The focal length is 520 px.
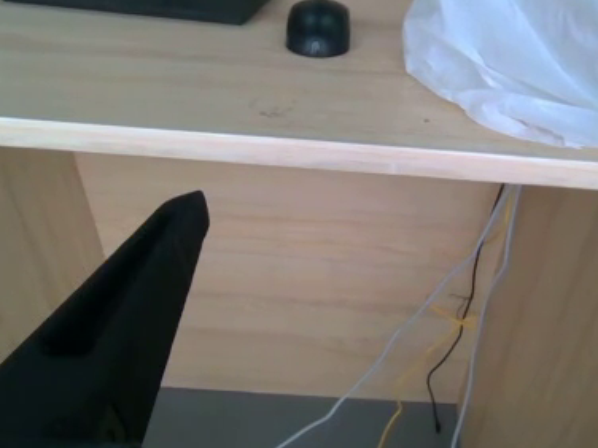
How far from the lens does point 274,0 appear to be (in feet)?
1.718

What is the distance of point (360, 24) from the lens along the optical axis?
46.9 cm

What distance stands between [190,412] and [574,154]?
1.056 meters

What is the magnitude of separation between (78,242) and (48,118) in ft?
2.143

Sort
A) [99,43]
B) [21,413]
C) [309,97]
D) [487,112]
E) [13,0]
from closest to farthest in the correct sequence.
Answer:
[21,413] → [487,112] → [309,97] → [99,43] → [13,0]

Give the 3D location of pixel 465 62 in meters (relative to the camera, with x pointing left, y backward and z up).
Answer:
(-0.106, -0.323, 0.104)

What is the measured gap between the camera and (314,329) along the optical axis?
104.7 cm

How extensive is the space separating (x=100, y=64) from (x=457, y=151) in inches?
10.42

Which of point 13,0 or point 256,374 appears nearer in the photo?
point 13,0

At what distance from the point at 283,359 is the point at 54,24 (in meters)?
0.819

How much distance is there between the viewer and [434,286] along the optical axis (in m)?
0.934

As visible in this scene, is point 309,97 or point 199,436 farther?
point 199,436

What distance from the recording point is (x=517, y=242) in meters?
0.771

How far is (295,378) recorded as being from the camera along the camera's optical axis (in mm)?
1150

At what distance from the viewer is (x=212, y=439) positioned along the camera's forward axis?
3.641ft

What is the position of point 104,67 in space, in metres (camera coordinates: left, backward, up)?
(0.138, -0.388, 0.111)

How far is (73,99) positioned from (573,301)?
550mm

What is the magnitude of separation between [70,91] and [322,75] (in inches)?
6.52

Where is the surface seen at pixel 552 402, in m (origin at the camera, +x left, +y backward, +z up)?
(-0.322, -0.623, -0.231)

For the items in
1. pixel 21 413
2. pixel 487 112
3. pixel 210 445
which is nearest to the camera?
pixel 21 413

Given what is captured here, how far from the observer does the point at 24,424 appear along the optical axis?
7.0 centimetres

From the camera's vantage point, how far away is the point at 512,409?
0.761m

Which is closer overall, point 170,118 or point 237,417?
point 170,118
